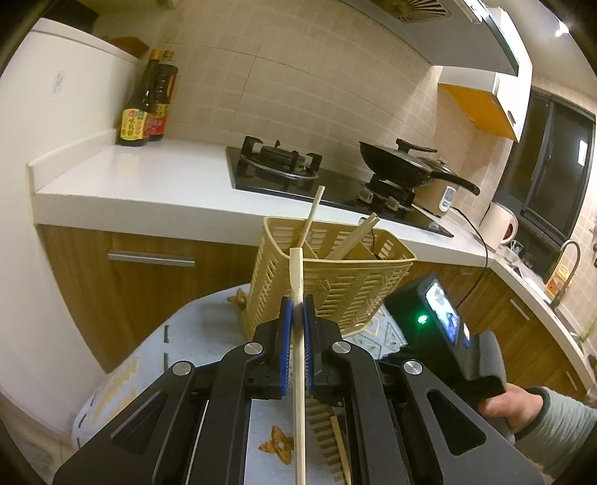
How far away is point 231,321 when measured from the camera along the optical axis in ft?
0.908

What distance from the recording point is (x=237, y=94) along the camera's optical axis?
65.3cm

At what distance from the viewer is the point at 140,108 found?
38.1 centimetres

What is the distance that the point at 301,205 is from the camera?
39.0 cm

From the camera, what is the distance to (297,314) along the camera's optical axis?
0.119m

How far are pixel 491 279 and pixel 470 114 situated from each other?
1.004 meters

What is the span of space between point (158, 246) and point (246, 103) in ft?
2.124

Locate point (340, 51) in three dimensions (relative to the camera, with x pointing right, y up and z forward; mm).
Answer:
(165, 769, 646)

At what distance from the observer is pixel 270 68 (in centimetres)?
62.8

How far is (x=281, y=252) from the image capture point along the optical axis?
181 mm

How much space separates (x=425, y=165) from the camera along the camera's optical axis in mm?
623

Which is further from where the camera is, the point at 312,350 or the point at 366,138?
the point at 366,138

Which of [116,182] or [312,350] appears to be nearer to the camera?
[312,350]

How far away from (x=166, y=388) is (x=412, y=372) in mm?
76

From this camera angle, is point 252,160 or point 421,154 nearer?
point 252,160

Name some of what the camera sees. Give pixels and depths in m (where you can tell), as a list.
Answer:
- patterned tablecloth [209, 321]: 0.265 m
- utensil basket [343, 291]: 0.231 m
- pale wooden chopstick [299, 336]

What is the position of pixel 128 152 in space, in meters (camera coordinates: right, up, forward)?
(-0.391, 0.220, 0.389)

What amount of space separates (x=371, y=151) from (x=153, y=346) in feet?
2.439
